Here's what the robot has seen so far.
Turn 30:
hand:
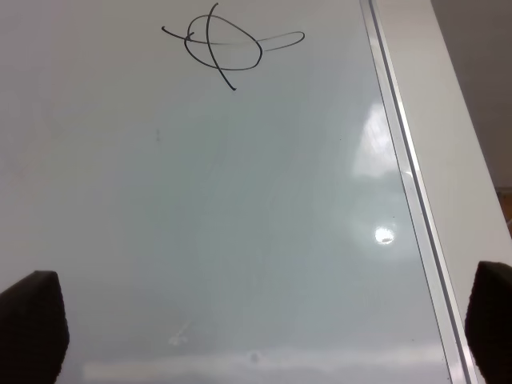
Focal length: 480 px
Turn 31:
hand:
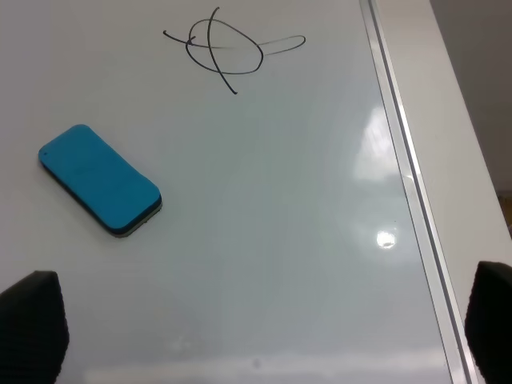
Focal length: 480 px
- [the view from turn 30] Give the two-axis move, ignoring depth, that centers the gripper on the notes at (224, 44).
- Go 3.4 cm left and 2.6 cm up.
